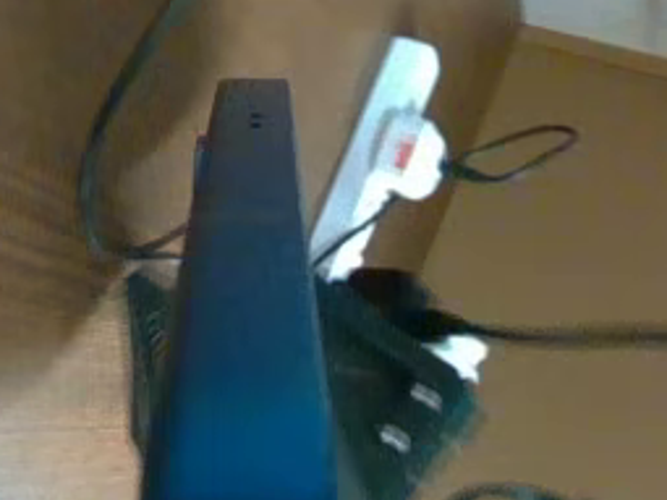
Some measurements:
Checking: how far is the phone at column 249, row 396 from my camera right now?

7 cm

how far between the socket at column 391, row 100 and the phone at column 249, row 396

55 cm

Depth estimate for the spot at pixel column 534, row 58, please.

103 cm

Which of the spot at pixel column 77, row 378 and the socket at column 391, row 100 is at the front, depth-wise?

the spot at pixel column 77, row 378

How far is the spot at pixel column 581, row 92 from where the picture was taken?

100 cm

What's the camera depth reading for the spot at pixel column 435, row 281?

100 cm

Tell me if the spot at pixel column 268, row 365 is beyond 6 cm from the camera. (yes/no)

yes

